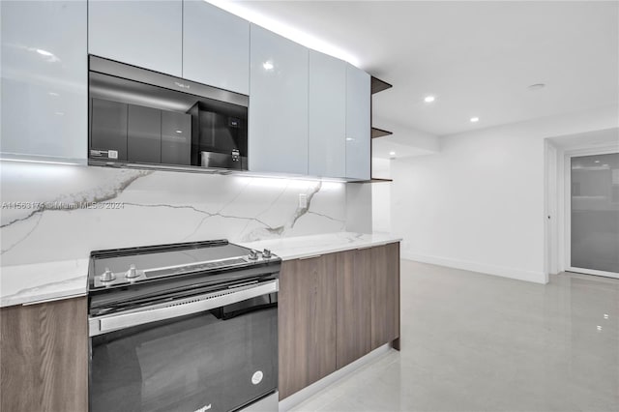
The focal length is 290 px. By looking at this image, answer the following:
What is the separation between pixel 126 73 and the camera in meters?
1.48

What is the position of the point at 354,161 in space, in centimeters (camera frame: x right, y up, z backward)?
(40, 39, -255)

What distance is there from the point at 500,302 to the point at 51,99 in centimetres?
462

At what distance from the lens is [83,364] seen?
3.75 ft

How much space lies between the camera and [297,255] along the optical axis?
180cm

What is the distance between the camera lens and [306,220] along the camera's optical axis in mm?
2676

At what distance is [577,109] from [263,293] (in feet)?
16.3

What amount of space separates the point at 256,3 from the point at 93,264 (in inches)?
72.2

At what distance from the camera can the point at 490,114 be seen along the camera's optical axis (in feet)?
13.8

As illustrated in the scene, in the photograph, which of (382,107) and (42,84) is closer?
(42,84)

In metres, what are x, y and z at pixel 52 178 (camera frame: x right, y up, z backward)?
(-1.41, 0.15, -1.58)

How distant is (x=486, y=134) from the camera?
16.4 ft

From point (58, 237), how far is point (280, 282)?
1251 mm

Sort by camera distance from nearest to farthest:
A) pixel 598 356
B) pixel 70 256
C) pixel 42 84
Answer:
pixel 42 84 < pixel 70 256 < pixel 598 356

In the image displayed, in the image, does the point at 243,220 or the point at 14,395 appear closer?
the point at 14,395

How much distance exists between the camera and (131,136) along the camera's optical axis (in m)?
1.48

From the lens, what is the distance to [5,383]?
1.01m

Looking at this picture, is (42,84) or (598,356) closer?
(42,84)

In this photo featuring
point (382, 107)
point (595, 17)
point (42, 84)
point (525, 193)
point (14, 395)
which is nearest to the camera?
point (14, 395)

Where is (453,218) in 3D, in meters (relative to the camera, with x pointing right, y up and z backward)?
(2.74, -0.23, -5.50)

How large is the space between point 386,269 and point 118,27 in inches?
92.9

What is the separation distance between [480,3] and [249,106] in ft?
5.36

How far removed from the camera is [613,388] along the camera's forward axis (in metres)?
1.99
